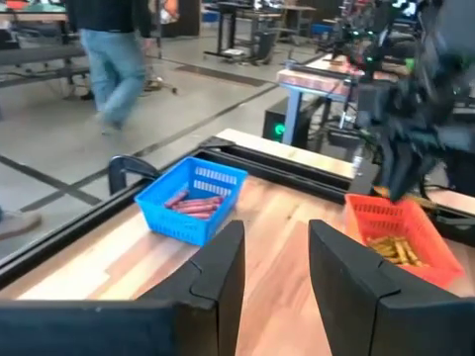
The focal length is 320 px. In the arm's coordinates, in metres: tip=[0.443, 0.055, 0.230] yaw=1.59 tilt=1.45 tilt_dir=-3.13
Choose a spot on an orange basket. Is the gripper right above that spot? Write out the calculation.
Orange basket: at (378, 218)
Spot straight below the gripper: below the image
Error right in the image ~ 0.209 m
Error up in the image ~ 0.327 m
Image right, in the arm's axes = (cos(yaw), sin(yaw)) = (cos(1.59), sin(1.59)) = (-0.019, 1.000)
Image up, in the arm's axes = (-sin(yaw), cos(yaw)) = (-1.000, -0.019)
Move = error right * image right + error up * image up = 0.209 * (-0.019, 1.000) + 0.327 * (-1.000, -0.019) = (-0.331, 0.203) m
Target = tip + move = (0.443, 0.055) + (-0.331, 0.203) = (0.112, 0.258) m
Length of the move = sqrt((-0.331)**2 + 0.203**2) = 0.388 m
Lined up (within 0.02 m)? 0.388 >= 0.02, so no
